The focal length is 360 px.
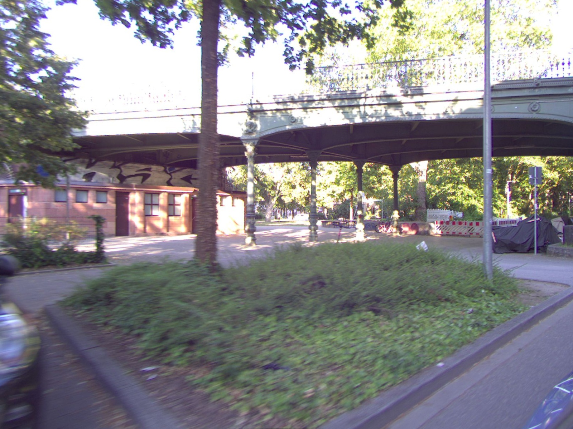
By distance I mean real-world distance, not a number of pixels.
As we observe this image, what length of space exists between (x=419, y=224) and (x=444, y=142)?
7269mm

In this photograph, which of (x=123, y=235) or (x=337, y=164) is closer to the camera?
(x=123, y=235)

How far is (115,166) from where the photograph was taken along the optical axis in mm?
21798

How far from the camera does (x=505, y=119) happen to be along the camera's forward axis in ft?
56.5

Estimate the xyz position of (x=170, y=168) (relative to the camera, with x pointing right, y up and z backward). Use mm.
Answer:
(-7948, 3048, -24101)

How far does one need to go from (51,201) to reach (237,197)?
10910 millimetres

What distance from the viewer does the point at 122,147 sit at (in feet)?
67.7

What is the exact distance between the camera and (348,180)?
163 ft

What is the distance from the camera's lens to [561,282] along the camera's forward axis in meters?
7.28

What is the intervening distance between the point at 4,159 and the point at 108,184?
9224 millimetres

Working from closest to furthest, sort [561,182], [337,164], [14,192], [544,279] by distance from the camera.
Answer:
[544,279]
[14,192]
[337,164]
[561,182]

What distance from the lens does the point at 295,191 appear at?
56.5 m

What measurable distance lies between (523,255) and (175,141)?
1750cm

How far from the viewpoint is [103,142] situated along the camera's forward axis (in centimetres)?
2120

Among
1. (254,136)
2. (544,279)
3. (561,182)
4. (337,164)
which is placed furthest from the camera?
(561,182)

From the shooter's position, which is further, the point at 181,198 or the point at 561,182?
the point at 561,182

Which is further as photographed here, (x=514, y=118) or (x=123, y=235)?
(x=123, y=235)

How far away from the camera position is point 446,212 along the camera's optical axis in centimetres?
2869

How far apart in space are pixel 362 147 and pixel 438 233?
28.8ft

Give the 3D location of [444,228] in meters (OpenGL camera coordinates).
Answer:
(11.88, -0.99, -27.04)

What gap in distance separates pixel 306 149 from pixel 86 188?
37.9 feet

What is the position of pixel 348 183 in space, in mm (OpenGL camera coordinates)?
(8583, 4198, -49335)

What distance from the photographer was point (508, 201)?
37.6m
